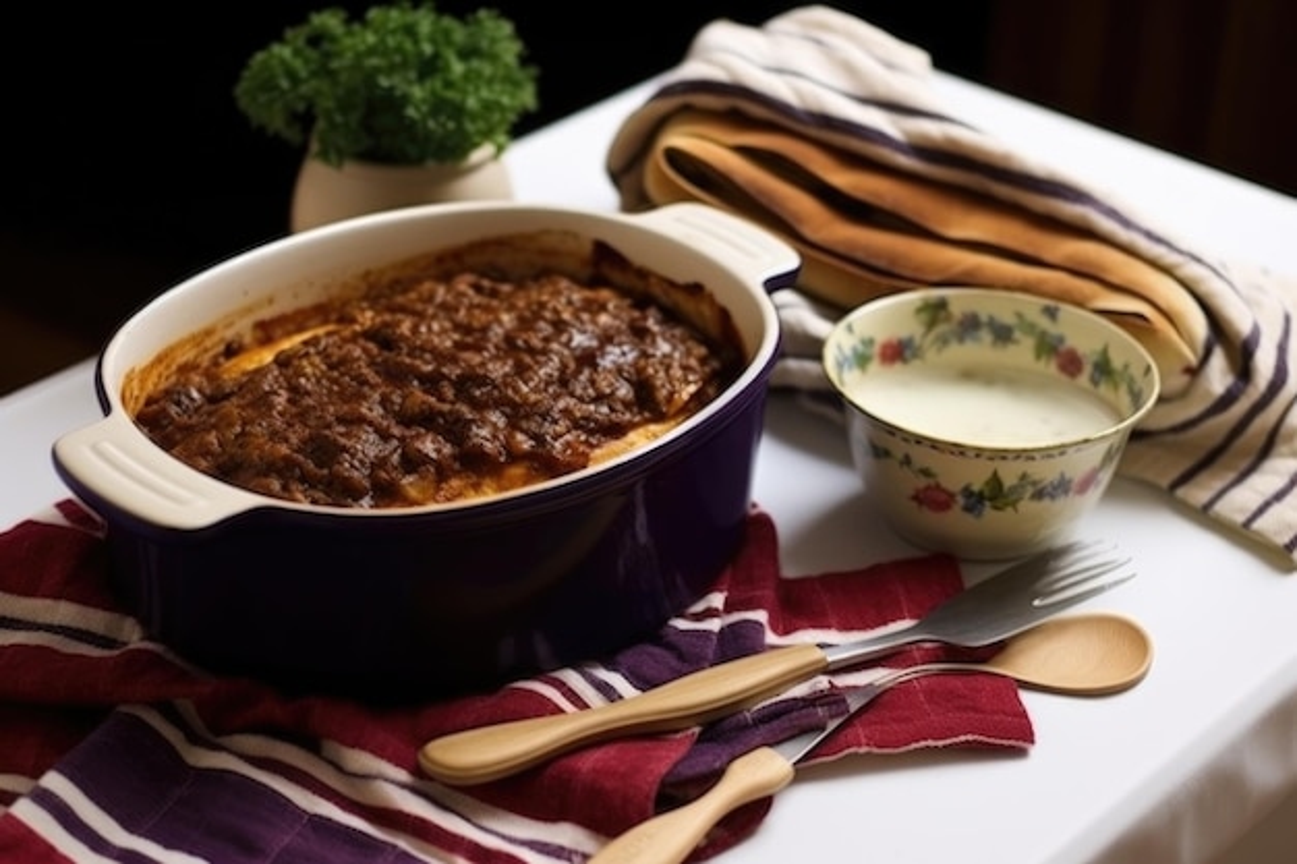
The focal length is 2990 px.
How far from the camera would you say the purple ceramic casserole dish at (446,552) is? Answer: 100.6 cm
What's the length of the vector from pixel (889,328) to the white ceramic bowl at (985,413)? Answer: 5.8 cm
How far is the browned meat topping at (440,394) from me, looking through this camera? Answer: 109.5 cm
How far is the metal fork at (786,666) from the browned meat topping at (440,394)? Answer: 16.5 cm
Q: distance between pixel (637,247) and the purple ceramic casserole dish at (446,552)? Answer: 22.4 cm
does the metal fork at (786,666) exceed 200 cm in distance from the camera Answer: no
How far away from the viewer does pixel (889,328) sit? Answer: 119.7 cm
